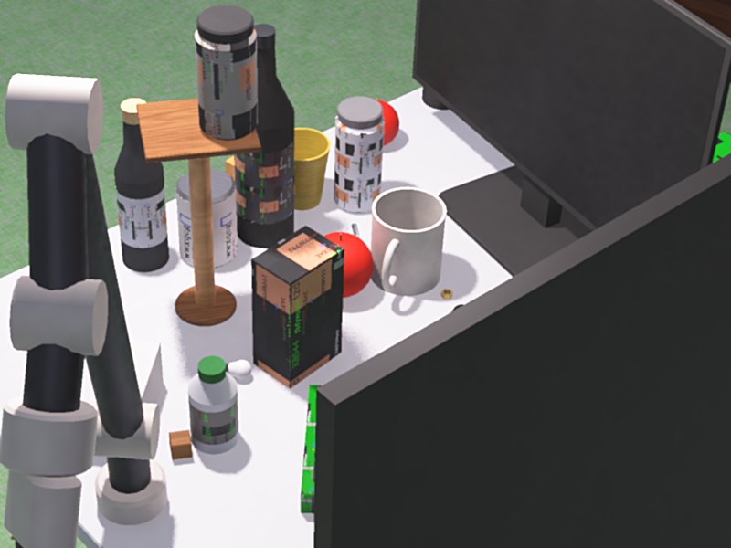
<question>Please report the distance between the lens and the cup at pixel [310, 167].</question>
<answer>Around 1.93 m.</answer>
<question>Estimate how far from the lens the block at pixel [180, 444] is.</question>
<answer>Around 1.61 m.</answer>
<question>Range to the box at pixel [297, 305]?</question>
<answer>Close to 1.65 m.</answer>
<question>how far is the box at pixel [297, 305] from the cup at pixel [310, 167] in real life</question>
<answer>Around 0.33 m, point to point.</answer>
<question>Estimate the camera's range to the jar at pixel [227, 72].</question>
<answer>Roughly 1.57 m from the viewpoint.</answer>
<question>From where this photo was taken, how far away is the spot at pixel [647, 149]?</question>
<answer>Maybe 1.70 m.</answer>
